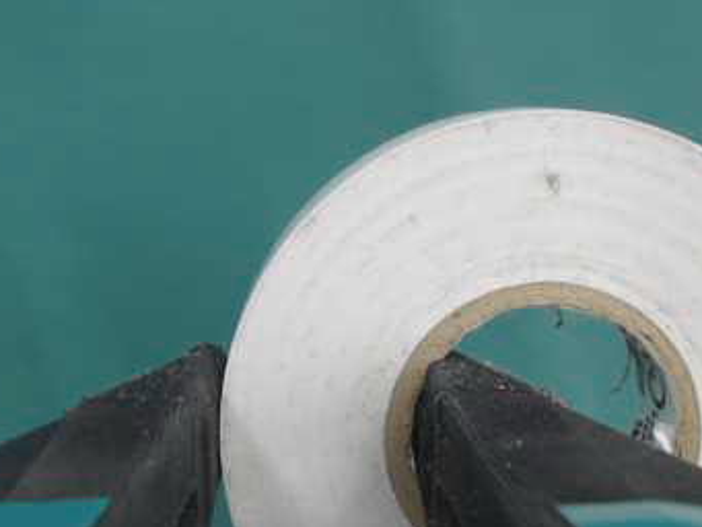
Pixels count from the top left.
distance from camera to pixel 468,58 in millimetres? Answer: 268 millimetres
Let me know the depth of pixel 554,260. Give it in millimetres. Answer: 148 millimetres
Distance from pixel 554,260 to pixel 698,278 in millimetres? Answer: 15 millimetres
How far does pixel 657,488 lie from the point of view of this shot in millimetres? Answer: 106 millimetres
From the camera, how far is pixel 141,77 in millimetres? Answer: 269 millimetres
